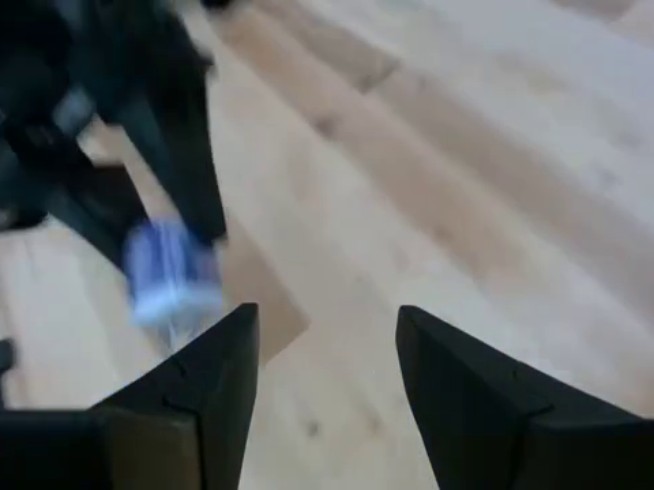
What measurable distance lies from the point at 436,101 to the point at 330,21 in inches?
5.27

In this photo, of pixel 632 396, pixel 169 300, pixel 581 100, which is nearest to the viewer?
pixel 169 300

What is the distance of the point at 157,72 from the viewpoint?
156 mm

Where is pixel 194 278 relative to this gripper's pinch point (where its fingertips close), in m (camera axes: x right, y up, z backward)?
(-0.049, 0.007, -0.047)

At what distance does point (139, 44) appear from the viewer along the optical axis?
145 mm

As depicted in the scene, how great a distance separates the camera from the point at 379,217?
0.956 feet

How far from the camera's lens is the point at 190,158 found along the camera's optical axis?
170 millimetres

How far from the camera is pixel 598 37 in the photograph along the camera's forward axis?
0.29m

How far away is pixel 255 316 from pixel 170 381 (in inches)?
1.38

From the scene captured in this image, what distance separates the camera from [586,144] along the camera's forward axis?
269 mm

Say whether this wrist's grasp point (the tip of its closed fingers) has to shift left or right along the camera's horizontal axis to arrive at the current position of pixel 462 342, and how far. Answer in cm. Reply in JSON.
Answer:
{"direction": "right", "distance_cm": 2.4}

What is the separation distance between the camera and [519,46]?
0.31 m

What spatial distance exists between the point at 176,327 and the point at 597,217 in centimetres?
22.6

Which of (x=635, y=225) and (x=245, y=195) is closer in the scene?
(x=635, y=225)

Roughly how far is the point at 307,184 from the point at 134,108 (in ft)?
0.57

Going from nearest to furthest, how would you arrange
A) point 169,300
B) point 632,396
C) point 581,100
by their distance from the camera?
point 169,300, point 632,396, point 581,100

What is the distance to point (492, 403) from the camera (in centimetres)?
6.7

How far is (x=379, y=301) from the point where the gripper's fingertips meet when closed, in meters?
0.16

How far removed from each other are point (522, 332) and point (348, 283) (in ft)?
0.33

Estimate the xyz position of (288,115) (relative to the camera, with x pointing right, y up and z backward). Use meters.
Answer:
(-0.031, 0.103, -0.351)

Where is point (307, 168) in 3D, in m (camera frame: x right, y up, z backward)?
(-0.015, 0.056, -0.324)

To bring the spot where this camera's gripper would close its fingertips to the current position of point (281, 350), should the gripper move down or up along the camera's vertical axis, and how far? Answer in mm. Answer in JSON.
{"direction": "down", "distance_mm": 47}

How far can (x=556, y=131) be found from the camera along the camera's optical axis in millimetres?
278

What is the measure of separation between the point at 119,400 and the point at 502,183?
26.1 cm

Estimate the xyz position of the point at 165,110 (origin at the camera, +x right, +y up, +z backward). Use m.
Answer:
(-0.063, 0.052, -0.167)

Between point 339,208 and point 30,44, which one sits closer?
point 30,44

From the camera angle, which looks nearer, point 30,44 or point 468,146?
point 30,44
